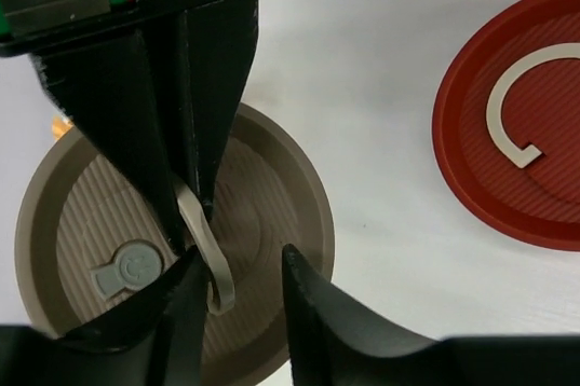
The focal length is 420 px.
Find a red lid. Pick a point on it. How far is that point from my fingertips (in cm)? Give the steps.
Where the fingertips would meet: at (242, 253), depth ≈ 14.9 cm
Red lid: at (507, 112), depth ≈ 19.1 cm
Forward = object depth - fingertip depth = 19.1 - 14.9 = 4.2 cm
Right of the fingertips ≈ 12.1 cm
Down from the fingertips ≈ -5.9 cm
Total distance = √(forward² + right² + down²) = √(4.2² + 12.1² + (-5.9)²) = 14.1 cm
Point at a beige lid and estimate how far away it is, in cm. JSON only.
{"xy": [81, 211], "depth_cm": 15.1}
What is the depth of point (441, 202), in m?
0.27
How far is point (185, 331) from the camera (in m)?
0.08
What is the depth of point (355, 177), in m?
0.31
